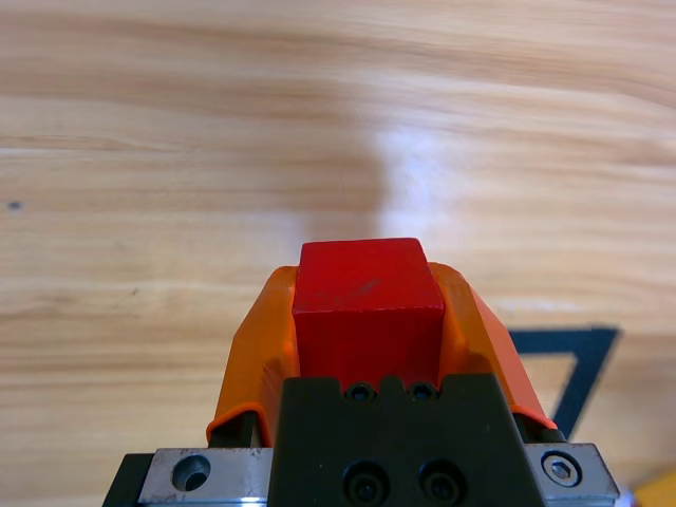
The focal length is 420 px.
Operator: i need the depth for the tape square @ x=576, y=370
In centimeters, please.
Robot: ~24 centimeters
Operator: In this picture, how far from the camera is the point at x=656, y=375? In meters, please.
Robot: ~0.24 meters
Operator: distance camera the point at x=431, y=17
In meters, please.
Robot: ~0.15 meters
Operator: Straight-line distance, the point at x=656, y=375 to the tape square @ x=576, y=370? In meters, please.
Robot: ~0.05 meters
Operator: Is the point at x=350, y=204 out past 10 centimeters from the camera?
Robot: Yes
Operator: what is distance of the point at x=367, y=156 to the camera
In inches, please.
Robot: ~7 inches
